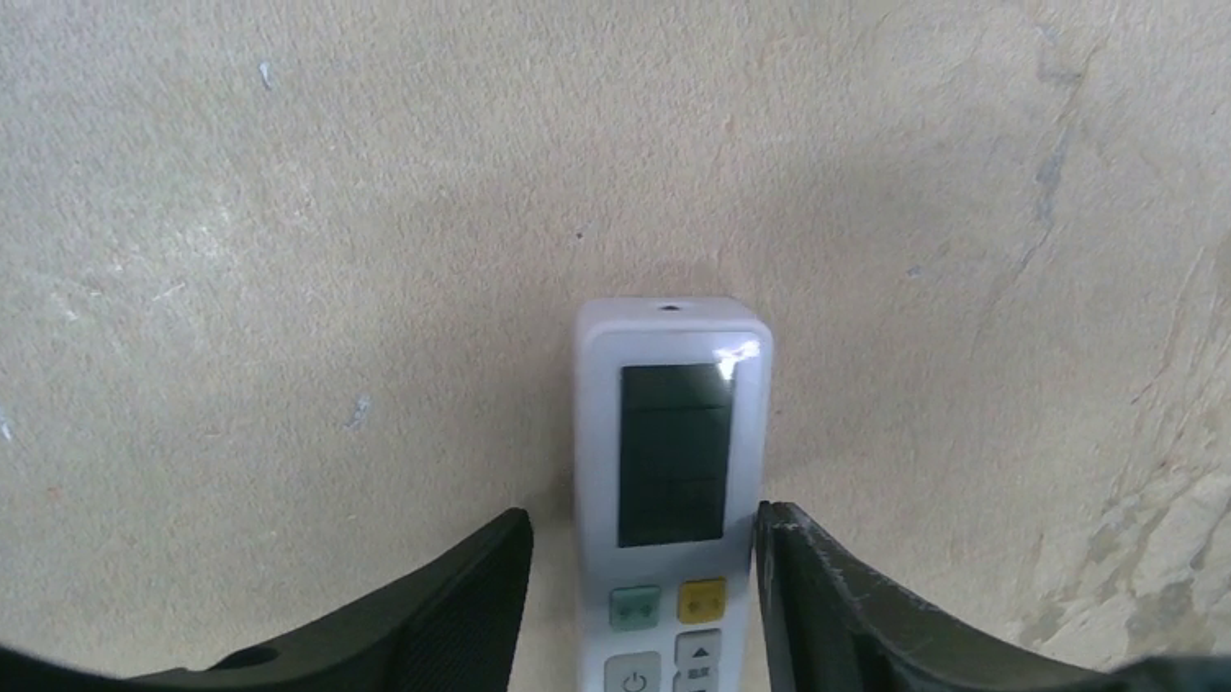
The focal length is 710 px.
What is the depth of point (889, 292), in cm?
15.2
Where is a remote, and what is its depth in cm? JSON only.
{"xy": [671, 355], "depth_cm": 12.4}
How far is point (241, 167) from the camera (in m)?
0.114
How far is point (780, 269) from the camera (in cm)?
14.4
